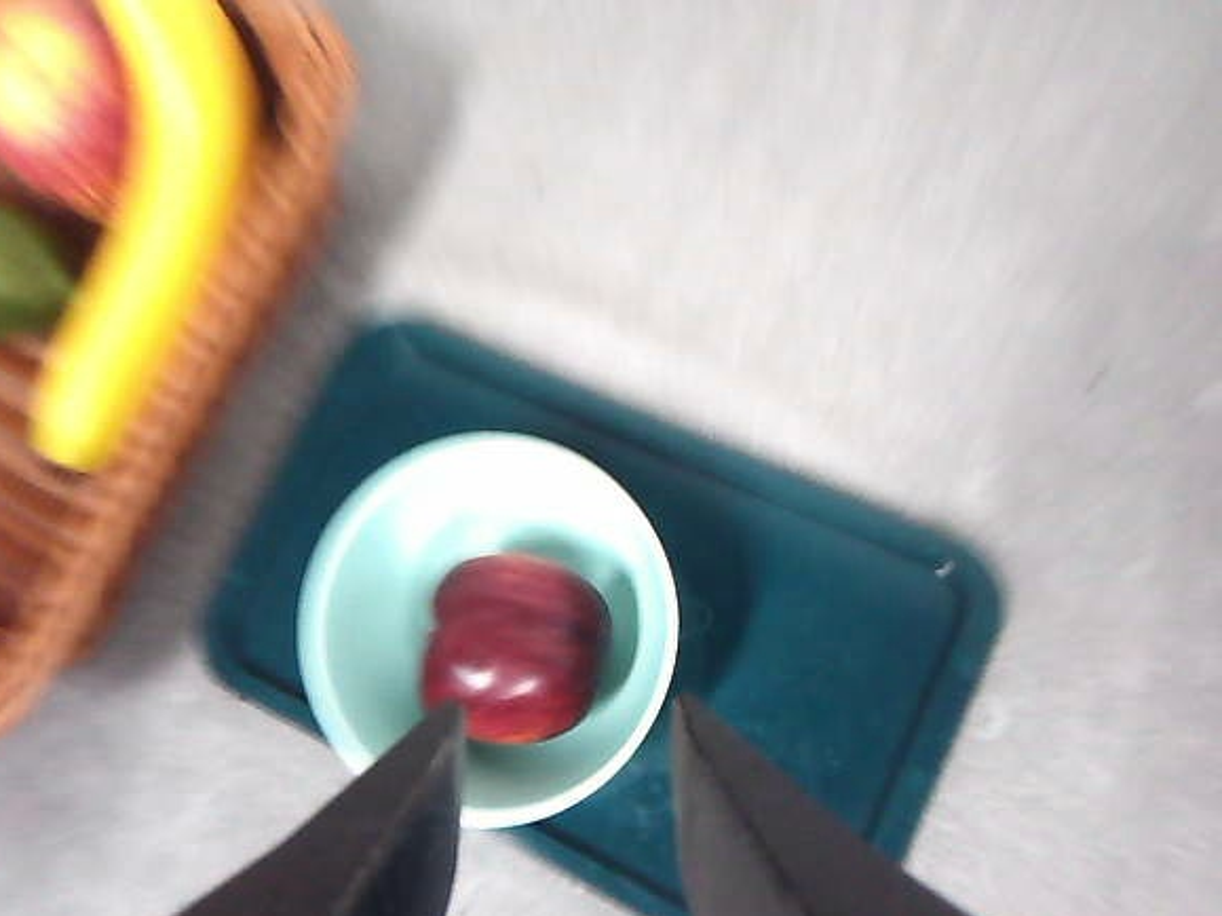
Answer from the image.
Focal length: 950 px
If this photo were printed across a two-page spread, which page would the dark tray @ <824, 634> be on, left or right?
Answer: right
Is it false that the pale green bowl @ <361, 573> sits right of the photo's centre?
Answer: yes
